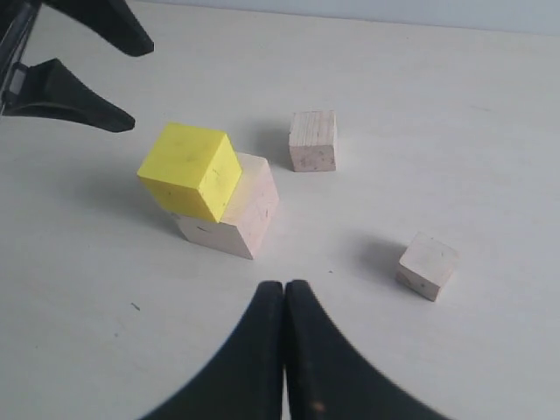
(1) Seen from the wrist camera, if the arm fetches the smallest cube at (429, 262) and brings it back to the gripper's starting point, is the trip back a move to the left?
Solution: yes
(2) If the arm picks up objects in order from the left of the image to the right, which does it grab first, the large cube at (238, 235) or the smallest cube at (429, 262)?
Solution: the large cube
